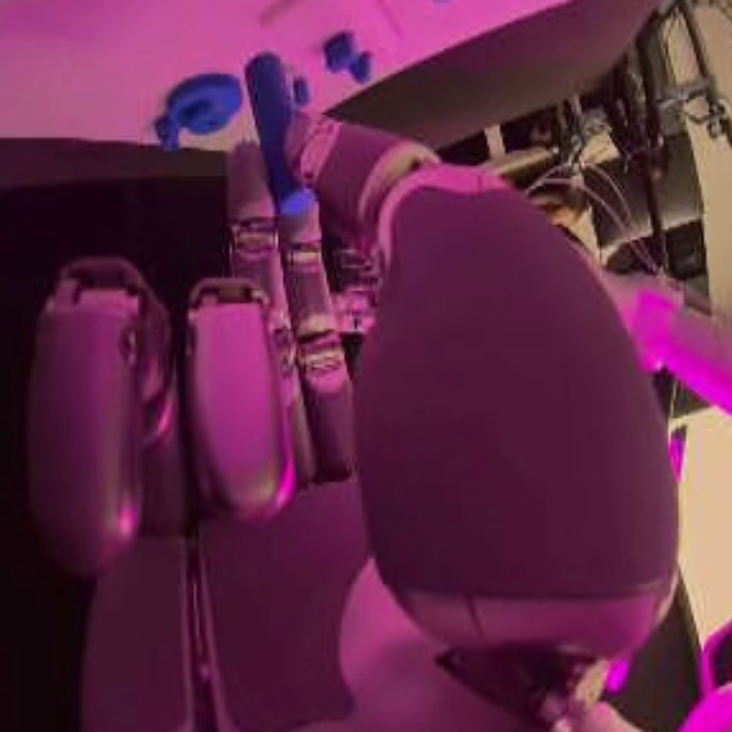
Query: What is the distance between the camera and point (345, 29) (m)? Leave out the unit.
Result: 0.188
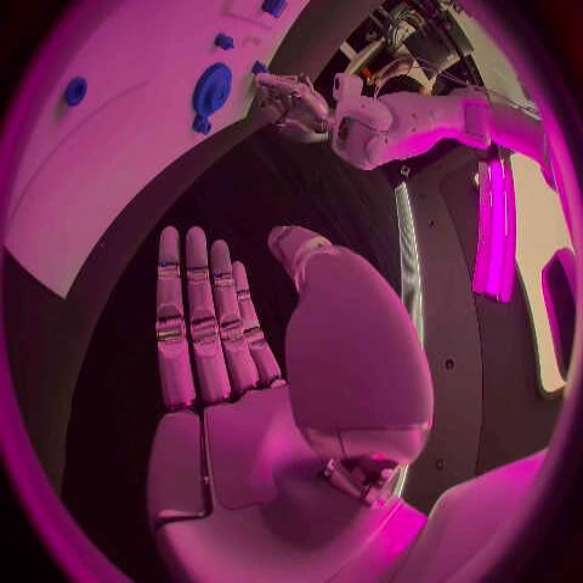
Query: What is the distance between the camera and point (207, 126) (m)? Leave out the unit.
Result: 0.160
